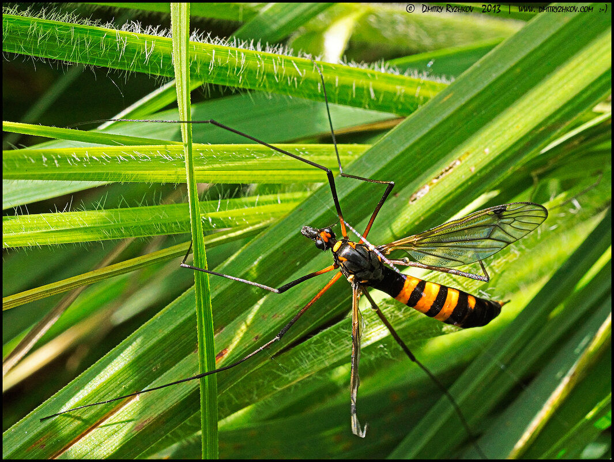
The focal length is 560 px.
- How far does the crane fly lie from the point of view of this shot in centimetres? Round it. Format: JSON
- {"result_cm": 5}
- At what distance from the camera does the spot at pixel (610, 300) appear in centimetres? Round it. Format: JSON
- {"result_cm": 6}
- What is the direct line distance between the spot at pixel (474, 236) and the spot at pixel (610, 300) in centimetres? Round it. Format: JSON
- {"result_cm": 2}
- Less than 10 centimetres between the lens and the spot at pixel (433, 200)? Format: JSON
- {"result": true}
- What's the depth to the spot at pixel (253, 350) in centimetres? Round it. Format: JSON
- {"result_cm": 4}
